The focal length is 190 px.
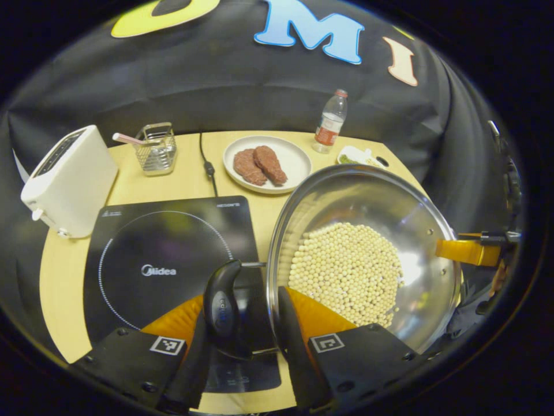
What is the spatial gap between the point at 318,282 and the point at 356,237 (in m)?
0.097

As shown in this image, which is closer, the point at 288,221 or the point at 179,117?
the point at 288,221

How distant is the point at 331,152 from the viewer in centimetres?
56.0

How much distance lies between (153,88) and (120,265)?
48.1cm

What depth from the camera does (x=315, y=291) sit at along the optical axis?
18.2cm

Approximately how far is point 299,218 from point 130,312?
0.840ft

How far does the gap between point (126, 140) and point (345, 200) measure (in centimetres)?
39.1

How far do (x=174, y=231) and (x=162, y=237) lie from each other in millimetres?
21

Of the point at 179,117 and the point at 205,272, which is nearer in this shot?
the point at 205,272

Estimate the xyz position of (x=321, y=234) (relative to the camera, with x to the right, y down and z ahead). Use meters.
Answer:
(0.058, 0.039, 0.231)

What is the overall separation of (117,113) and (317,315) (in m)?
0.639

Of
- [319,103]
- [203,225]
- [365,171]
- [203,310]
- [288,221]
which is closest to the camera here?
[203,310]

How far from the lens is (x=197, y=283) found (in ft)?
0.660

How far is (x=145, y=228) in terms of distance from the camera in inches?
8.85

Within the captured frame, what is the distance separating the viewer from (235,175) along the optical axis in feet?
1.317

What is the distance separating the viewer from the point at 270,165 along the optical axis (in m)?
0.419

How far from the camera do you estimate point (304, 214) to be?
0.658 feet

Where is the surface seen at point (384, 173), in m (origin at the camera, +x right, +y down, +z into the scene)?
(0.148, -0.053, 0.218)

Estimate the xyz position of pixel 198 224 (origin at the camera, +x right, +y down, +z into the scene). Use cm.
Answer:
(-11.5, 2.8, 25.5)

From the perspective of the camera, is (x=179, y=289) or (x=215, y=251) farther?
(x=215, y=251)

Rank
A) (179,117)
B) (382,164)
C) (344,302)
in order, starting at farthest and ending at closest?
(382,164) > (179,117) > (344,302)

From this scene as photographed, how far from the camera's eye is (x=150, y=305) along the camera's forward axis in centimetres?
16.2

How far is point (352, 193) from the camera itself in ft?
0.755
